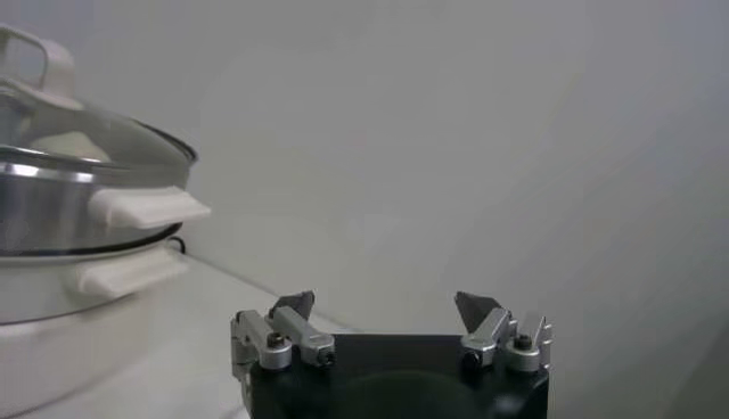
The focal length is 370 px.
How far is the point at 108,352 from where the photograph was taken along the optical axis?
1.130 ft

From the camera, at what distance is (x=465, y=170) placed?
22.21 inches

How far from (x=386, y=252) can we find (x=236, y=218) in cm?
26.7

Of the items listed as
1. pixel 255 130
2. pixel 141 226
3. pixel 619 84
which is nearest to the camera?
pixel 141 226

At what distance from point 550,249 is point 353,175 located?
321 mm

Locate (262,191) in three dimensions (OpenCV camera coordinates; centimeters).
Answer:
(-17.9, -3.3, 63.0)

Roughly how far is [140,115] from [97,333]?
1.506 feet

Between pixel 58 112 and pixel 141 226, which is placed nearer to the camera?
pixel 141 226

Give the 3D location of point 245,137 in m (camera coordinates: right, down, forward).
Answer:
(-0.206, -0.124, 0.622)

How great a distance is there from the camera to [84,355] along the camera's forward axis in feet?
1.051

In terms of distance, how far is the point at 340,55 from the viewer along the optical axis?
57.7 cm

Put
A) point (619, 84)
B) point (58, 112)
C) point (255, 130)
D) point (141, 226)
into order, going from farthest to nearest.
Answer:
point (255, 130)
point (619, 84)
point (58, 112)
point (141, 226)

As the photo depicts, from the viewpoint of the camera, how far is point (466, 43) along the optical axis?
1.766 feet

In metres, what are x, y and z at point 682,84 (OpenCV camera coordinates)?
(0.416, -0.167, 0.490)

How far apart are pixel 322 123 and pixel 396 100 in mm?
123

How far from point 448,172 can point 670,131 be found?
11.81 inches

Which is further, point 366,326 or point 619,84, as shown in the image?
point 366,326

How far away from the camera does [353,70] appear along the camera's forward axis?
22.69 inches

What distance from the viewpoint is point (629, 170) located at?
519 millimetres

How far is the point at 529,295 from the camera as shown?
1.875 feet

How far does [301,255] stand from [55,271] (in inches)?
15.10

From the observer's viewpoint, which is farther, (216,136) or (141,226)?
(216,136)

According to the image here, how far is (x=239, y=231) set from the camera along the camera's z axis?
646 millimetres
